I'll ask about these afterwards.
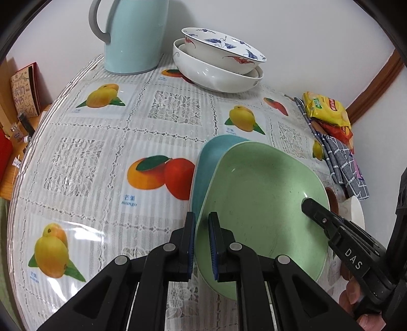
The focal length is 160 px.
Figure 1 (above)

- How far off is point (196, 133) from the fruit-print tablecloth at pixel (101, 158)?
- 5.1 in
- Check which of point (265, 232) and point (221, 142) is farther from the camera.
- point (221, 142)
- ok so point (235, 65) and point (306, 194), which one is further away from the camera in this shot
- point (235, 65)
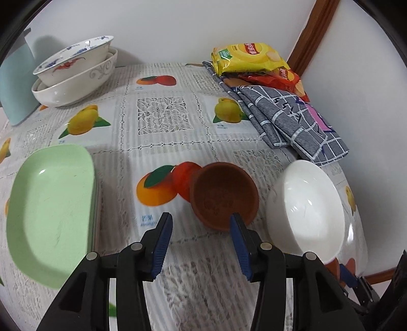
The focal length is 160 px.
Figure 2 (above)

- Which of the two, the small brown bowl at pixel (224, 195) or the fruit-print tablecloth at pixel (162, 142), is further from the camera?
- the fruit-print tablecloth
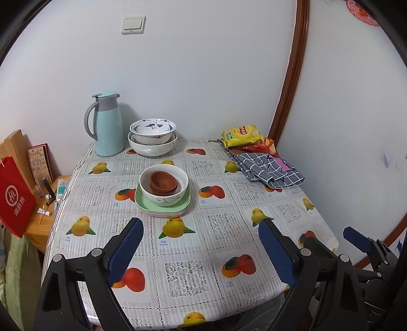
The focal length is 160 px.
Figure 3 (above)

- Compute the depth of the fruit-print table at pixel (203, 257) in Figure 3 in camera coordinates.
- 12.2 in
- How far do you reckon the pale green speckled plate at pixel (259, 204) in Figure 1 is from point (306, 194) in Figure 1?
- 2.5 in
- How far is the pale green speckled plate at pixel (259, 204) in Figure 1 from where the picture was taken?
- 6.0 in
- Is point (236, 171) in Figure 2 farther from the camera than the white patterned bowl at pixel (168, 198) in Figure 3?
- nope
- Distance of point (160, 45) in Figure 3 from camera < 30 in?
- yep
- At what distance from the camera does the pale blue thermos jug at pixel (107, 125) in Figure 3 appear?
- 18.0 in
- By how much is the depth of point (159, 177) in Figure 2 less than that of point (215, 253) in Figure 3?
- 5.9 in
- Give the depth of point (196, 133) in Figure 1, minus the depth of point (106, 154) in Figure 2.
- 1.7 in
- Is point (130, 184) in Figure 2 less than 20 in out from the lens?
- yep
